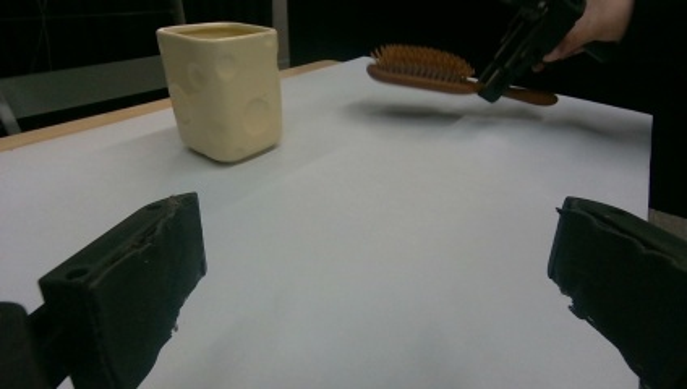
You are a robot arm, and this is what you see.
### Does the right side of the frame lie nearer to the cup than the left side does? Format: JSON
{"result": "no"}

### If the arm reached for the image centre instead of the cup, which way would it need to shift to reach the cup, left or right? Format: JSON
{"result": "left"}

